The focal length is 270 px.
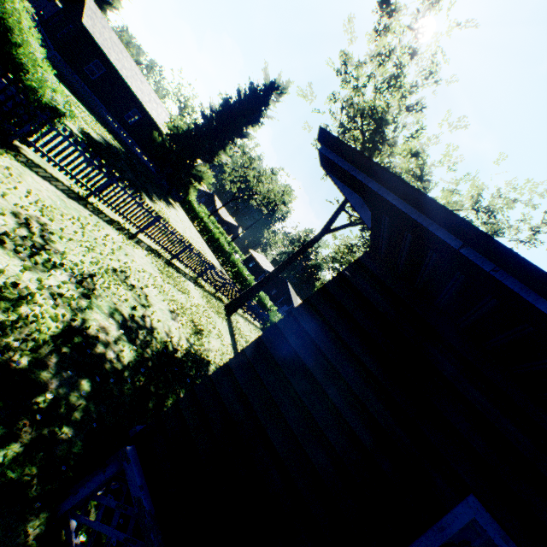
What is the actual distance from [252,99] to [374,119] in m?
23.7

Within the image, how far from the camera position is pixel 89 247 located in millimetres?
7488

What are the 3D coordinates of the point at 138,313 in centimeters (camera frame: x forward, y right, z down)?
(746, -370, 108)

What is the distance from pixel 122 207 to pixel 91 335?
7.33 metres

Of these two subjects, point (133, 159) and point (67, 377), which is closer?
point (67, 377)

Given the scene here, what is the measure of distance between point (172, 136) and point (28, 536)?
3568 centimetres

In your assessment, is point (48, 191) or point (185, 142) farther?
point (185, 142)

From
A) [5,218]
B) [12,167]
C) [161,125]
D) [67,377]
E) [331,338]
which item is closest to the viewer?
[331,338]

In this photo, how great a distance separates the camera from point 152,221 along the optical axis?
12.1m

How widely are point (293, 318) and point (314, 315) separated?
232 mm

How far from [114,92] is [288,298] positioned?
4476cm

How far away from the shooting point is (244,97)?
3266 centimetres

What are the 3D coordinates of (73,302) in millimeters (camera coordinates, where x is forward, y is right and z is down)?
(5457, -3999, 588)

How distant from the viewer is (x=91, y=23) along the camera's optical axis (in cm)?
2438

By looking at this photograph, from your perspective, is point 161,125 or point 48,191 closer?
point 48,191

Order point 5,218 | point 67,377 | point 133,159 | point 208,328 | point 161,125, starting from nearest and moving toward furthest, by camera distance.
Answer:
1. point 67,377
2. point 5,218
3. point 208,328
4. point 133,159
5. point 161,125

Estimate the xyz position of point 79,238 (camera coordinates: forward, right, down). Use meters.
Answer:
(7.46, -5.30, -0.97)

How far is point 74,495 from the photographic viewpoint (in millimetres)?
2957

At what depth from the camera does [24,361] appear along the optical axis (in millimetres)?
3779

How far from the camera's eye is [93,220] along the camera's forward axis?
30.0 ft

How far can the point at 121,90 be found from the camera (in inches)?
1124

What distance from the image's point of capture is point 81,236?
765cm

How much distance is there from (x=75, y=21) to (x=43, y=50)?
2252 cm
